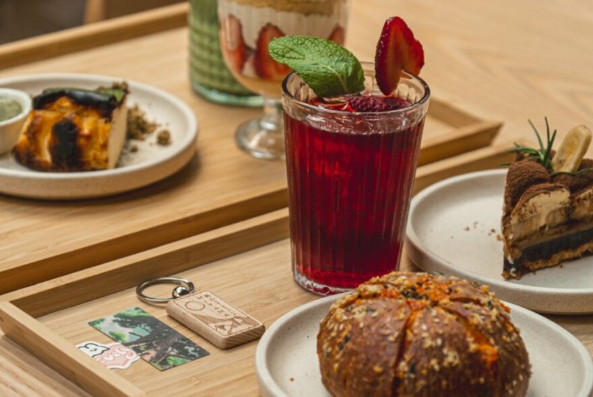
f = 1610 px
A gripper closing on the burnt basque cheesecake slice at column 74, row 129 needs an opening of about 5.3 centimeters.
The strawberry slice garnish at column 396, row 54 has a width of 2.5 centimeters.
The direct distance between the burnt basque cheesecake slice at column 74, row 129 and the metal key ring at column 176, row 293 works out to 15.6 centimeters.
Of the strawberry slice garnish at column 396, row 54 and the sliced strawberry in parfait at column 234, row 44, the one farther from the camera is the sliced strawberry in parfait.
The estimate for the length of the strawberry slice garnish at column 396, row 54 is 4.1 centimeters.
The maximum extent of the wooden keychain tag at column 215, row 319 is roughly 5.1 centimeters.
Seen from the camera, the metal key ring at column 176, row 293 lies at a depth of 87.6 centimeters.
